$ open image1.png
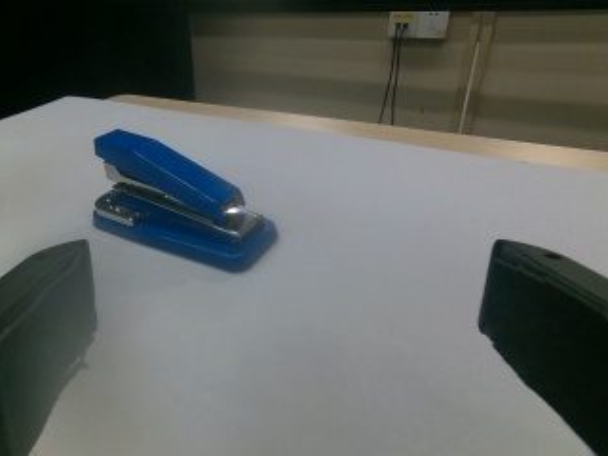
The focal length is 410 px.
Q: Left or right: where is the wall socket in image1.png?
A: Right.
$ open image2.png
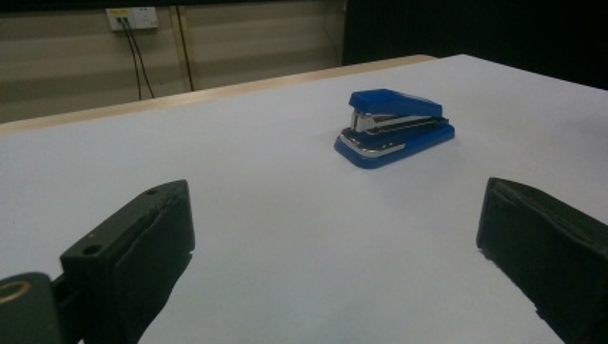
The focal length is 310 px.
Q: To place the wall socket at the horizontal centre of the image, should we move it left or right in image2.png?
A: Right.
